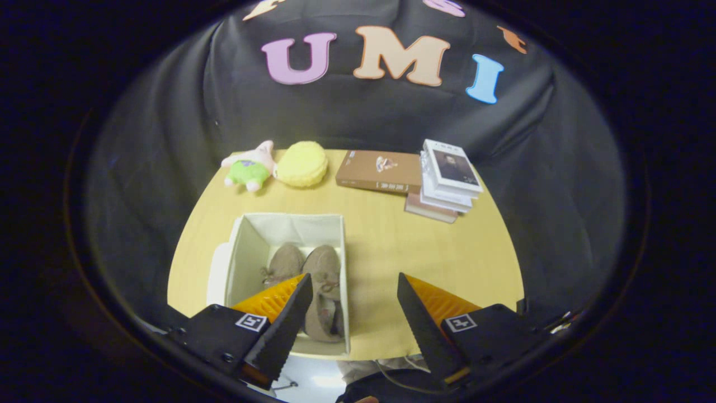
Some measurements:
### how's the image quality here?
it's a fisheye view with dark edges, a bit soft but bright enough in the middle.

### What's the camera's distance to the cream fabric storage box located at (246, 246)? (in metres) Format: JSON
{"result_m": 0.310}

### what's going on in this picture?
an open gripper is over a light wood table with a pair of brown shoes in a box, some books and a couple of soft toys, in front of a dark cloth with colorful letters on it.

### Tell me how far it is between the cream fabric storage box located at (246, 246) and the surface at (316, 206). (in metres) Format: JSON
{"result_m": 0.256}

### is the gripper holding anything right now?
no, it's empty

